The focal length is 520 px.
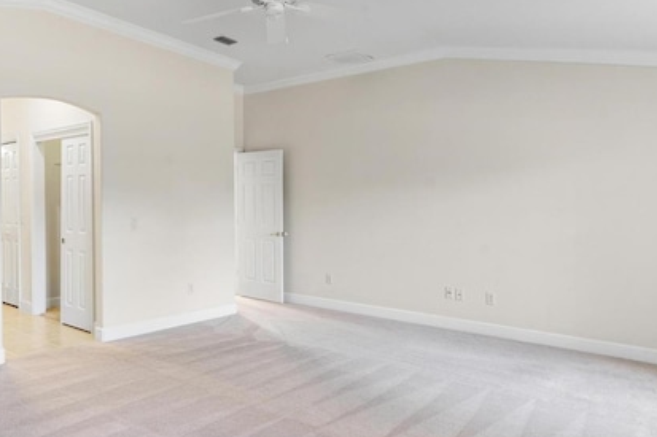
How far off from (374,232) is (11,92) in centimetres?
411

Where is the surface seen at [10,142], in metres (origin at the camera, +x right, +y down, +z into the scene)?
(-4.01, -0.96, 6.20)

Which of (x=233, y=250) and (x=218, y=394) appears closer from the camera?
(x=218, y=394)

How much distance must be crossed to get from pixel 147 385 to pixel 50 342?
172cm

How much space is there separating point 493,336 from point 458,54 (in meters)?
2.97

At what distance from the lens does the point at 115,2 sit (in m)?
4.33

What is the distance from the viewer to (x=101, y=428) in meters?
3.06

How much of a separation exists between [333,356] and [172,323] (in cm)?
193

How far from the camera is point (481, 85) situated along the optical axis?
223 inches

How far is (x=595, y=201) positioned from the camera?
5.12 meters

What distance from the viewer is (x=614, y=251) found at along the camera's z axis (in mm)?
5054

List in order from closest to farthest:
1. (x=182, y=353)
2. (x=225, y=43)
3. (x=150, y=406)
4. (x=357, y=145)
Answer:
(x=150, y=406)
(x=182, y=353)
(x=225, y=43)
(x=357, y=145)

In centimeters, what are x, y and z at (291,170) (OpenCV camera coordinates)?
(-51, -65, 711)

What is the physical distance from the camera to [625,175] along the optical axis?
16.4 ft

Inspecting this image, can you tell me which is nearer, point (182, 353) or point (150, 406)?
point (150, 406)

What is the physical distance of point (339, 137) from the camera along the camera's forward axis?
668 cm

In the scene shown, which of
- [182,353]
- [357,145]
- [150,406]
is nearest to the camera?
[150,406]

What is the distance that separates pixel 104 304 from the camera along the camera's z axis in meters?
4.93

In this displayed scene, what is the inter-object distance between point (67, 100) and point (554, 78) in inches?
181

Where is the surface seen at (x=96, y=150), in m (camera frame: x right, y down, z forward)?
(-2.31, -0.68, 4.98)

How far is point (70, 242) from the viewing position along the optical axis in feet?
18.4

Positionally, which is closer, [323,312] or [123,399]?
[123,399]

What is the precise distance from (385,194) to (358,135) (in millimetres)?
822
